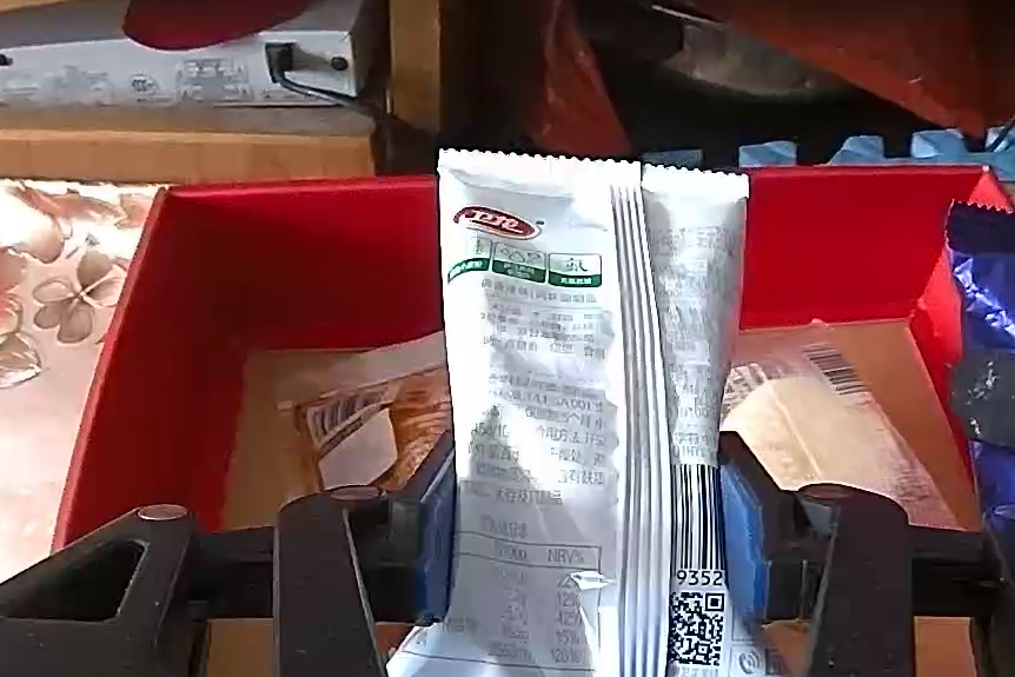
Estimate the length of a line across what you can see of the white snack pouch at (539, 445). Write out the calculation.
Real span ≈ 2.9 cm
Endpoints: (454, 437), (652, 457)
Span in pixels = √((652 − 454)² + (457 − 437)²) = 199 px
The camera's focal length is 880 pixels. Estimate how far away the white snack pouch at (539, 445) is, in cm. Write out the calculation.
Distance from the camera = focal length × real span ÷ span in pixels = 880 × 2.9 ÷ 199 = 12.8 cm
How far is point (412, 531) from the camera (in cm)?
10.1
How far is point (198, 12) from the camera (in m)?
0.34
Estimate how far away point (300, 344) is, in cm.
29.2
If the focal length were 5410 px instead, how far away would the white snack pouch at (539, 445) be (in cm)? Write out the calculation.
Distance from the camera = focal length × real span ÷ span in pixels = 5410 × 2.9 ÷ 199 = 78.8 cm
